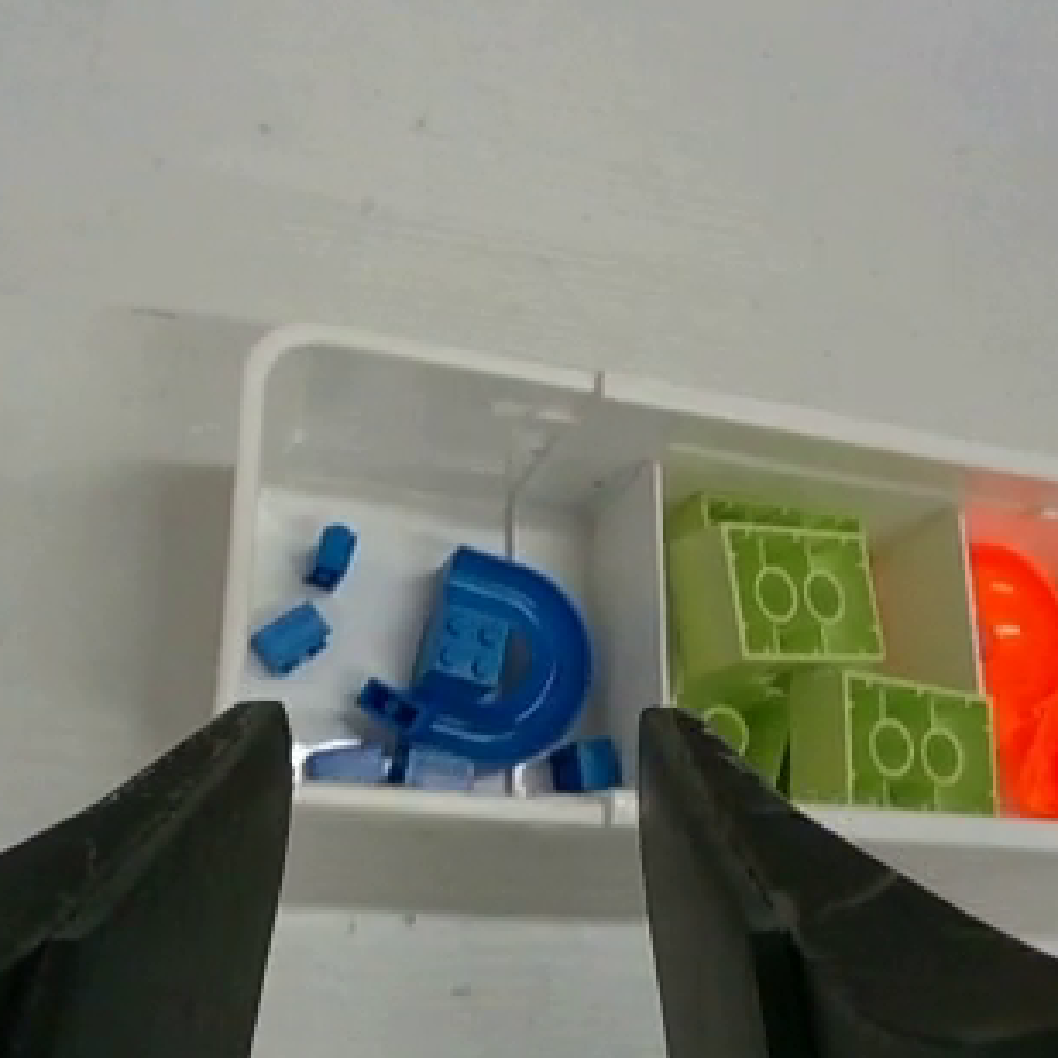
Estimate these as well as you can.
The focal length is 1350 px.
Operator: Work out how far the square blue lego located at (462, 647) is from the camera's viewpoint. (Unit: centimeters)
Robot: Looks like 30.6 cm.
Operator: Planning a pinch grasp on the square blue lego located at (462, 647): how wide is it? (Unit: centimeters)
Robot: 1.9 cm or so.
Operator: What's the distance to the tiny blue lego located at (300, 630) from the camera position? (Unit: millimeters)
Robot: The depth is 306 mm.
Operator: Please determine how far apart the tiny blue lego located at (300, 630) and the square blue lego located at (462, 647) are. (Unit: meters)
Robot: Around 0.037 m, point to point.
